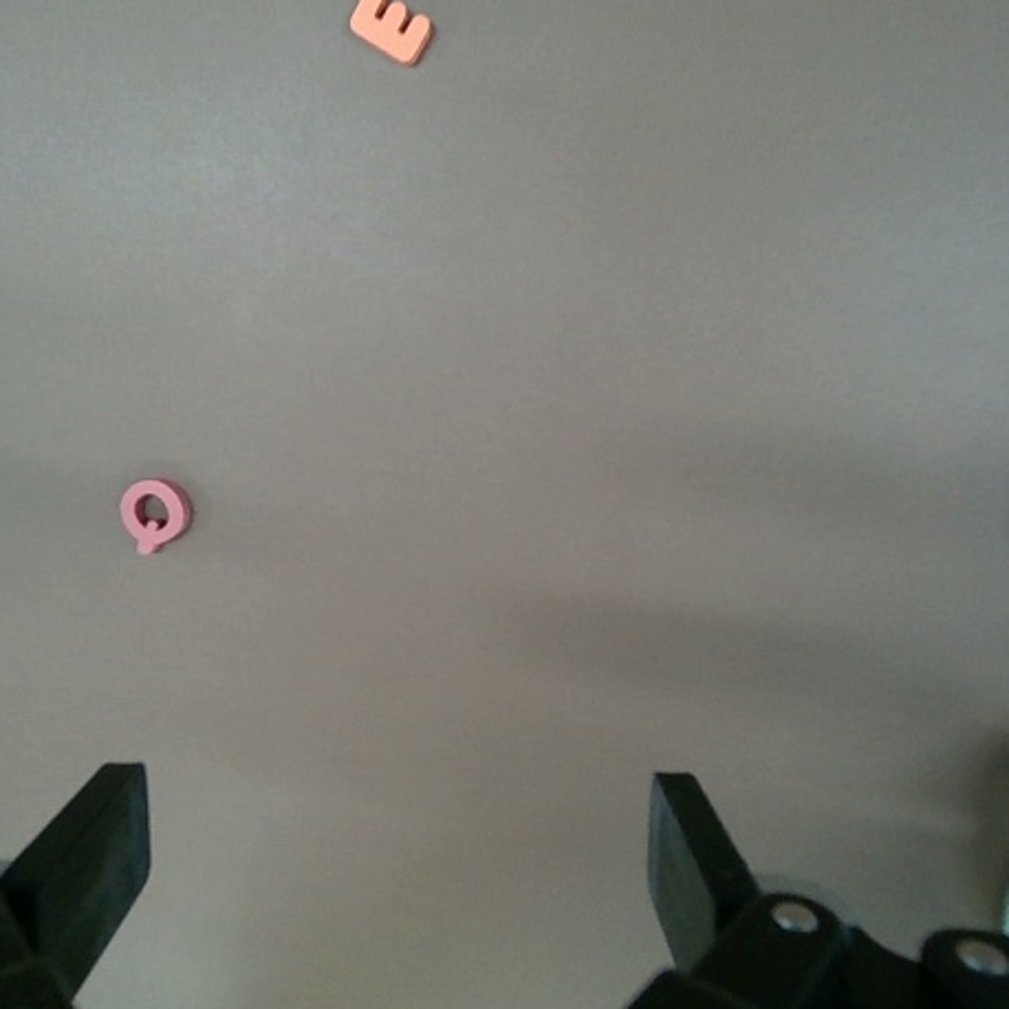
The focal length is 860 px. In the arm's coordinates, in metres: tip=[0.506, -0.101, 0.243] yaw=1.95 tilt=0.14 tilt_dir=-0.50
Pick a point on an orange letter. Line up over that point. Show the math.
Orange letter: at (393, 25)
Where the gripper would land: (490, 524)
Offset right in the picture ≈ -0.037 m
Offset up in the picture ≈ 0.221 m
Picture right, in the arm's axes = (cos(yaw), sin(yaw)) = (cos(1.95), sin(1.95)) = (-0.370, 0.929)
Picture up, in the arm's axes = (-sin(yaw), cos(yaw)) = (-0.929, -0.370)
Move = offset right · picture right + offset up · picture up = -0.037 · (-0.370, 0.929) + 0.221 · (-0.929, -0.370) = (-0.192, -0.116) m
Goal = tip + move = (0.506, -0.101) + (-0.192, -0.116) = (0.314, -0.217) m
Distance to move = √((-0.192)² + (-0.116)²) = 0.224 m
Already lined up (within 0.02 m)? 0.224 ≥ 0.02, so no
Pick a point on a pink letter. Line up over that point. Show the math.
Pink letter: at (153, 512)
Where the gripper would land: (490, 524)
Offset right in the picture ≈ -0.168 m
Offset up in the picture ≈ 0.007 m
Picture right, in the arm's axes = (cos(yaw), sin(yaw)) = (cos(1.95), sin(1.95)) = (-0.370, 0.929)
Picture up, in the arm's axes = (-sin(yaw), cos(yaw)) = (-0.929, -0.370)
Move = offset right · picture right + offset up · picture up = -0.168 · (-0.370, 0.929) + 0.007 · (-0.929, -0.370) = (0.056, -0.159) m
Goal = tip + move = (0.506, -0.101) + (0.056, -0.159) = (0.562, -0.260) m
Distance to move = √(0.056² + (-0.159)²) = 0.169 m
Already lined up (within 0.02 m)? 0.169 ≥ 0.02, so no
